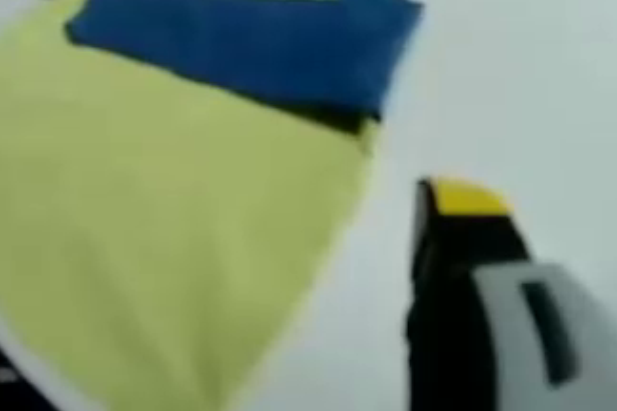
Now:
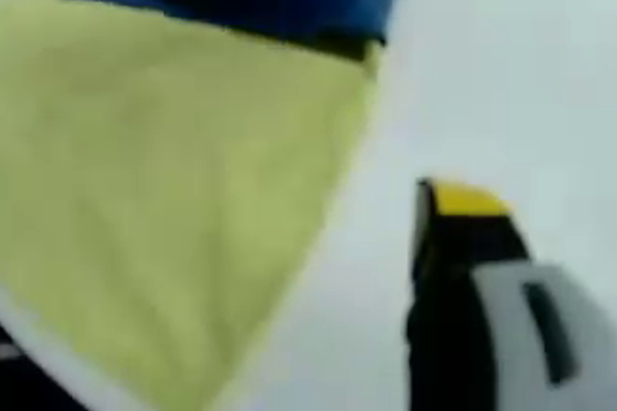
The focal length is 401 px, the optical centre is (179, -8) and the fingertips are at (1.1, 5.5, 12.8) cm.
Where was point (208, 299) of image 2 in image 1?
[197, 344]
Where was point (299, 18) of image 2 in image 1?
[298, 86]
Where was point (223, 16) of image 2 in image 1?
[225, 78]
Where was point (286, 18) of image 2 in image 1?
[285, 85]
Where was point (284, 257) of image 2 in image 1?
[273, 312]
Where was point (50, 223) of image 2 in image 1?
[48, 260]
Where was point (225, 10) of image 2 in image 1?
[227, 73]
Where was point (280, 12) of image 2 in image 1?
[280, 78]
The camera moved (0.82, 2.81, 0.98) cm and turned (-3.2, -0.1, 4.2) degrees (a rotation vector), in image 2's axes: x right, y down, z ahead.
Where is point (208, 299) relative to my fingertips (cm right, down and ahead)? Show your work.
Match in image 1: (197, 344)
Lens distortion: too large to triangulate
Estimated depth: about 14.9 cm
Right of the camera: about 1.4 cm
Down from the camera: about 14.6 cm
From the fingertips = (right, down, depth) - fingertips = (1.4, 14.6, 14.9) - (1.1, 5.5, 12.8) = (0.3, 9.1, 2.1) cm
If I closed now, would that point be between the fingertips? no
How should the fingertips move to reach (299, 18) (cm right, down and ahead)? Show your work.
Match in image 1: (298, 86)
Lens distortion: too large to triangulate
Estimated depth: about 27.0 cm
Right of the camera: about 8.4 cm
Down from the camera: about 1.8 cm
From the fingertips = (right, down, depth) - fingertips = (8.4, 1.8, 27.0) - (1.1, 5.5, 12.8) = (7.3, -3.7, 14.2) cm
If I closed now, would that point be between the fingertips? no
